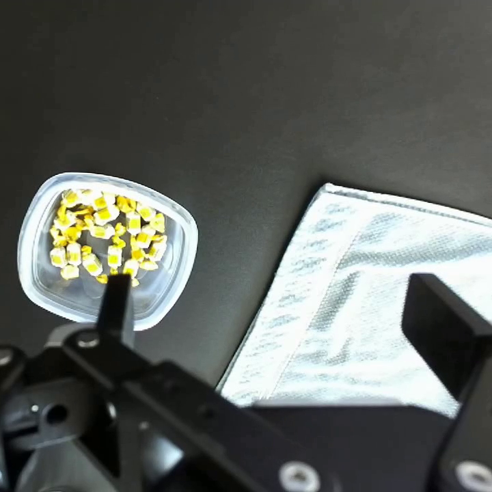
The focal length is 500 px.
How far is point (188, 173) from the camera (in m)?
0.524
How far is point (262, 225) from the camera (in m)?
0.556
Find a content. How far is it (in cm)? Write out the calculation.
Location: (106, 214)
Edge pixels: (49, 231), (166, 243)
Size in pixels = sqrt((166 - 49)**2 + (243 - 231)**2) = 118 px
Real size ~ 12.7 cm
Depth = focal length * real size / size in pixels = 500 * 12.7 / 118 = 53.8 cm
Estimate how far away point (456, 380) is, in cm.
13.2
